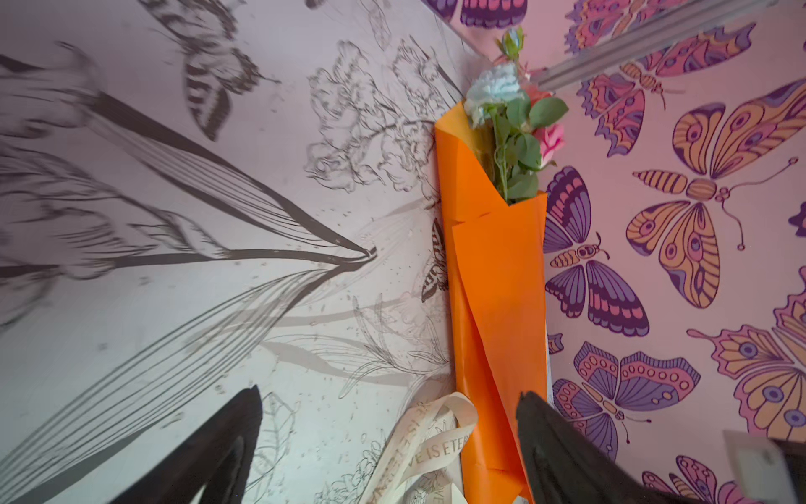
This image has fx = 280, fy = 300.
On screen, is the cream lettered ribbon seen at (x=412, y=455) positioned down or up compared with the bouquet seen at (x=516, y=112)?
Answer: down
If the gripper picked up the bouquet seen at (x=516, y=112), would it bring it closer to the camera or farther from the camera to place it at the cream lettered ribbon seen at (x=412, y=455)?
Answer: closer
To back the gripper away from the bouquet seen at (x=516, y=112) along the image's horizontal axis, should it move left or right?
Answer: left
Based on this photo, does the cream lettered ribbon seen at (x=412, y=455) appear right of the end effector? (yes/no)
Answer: yes
